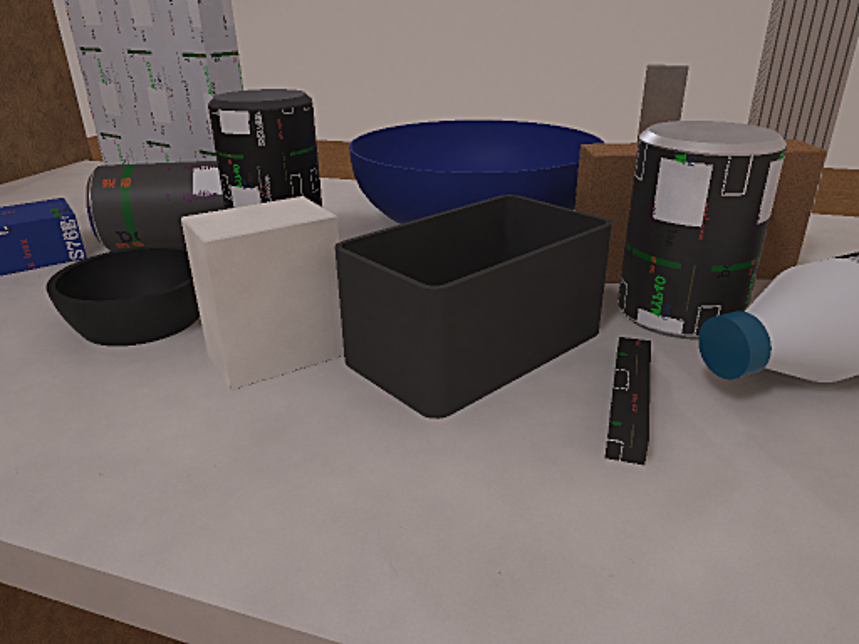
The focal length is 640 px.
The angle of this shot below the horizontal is 27 deg.
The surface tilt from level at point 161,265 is 75 deg.
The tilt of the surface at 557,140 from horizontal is 84 deg.
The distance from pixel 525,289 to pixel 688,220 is 99 mm.
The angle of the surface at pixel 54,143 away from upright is 0 deg.
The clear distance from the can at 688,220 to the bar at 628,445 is 30 mm.
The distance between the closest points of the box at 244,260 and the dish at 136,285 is 27 mm.
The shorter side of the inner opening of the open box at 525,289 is 73 mm.
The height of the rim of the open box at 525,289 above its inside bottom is 64 mm.
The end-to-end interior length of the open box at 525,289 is 129 mm.
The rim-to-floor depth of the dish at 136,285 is 29 mm.
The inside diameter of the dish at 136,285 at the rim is 81 mm.
